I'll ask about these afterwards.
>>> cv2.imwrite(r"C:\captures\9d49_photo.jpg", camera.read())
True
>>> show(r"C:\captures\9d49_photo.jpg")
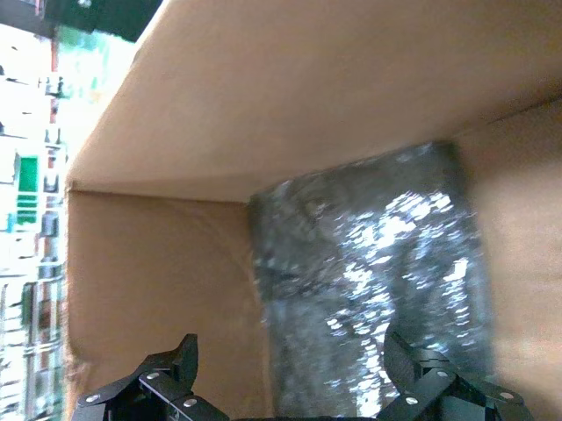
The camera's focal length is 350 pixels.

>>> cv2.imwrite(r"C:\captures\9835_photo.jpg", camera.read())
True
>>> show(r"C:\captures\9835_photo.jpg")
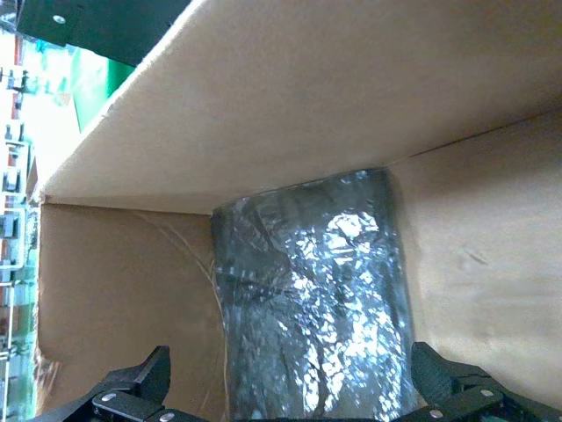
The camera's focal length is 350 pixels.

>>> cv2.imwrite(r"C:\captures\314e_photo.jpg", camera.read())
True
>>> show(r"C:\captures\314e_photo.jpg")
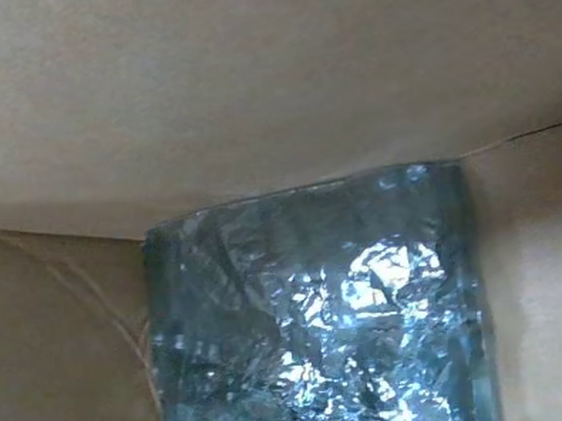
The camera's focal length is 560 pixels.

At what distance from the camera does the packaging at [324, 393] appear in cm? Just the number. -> 19.9
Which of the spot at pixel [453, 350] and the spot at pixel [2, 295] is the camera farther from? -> spot at pixel [2, 295]
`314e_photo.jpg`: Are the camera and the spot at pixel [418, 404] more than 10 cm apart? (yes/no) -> yes
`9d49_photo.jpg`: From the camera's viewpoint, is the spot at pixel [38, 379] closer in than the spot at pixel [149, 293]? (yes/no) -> no
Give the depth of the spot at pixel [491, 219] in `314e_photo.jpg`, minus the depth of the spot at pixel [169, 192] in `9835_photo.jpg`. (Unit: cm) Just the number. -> -5.4
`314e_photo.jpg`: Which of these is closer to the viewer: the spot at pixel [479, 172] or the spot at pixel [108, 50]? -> spot at pixel [108, 50]
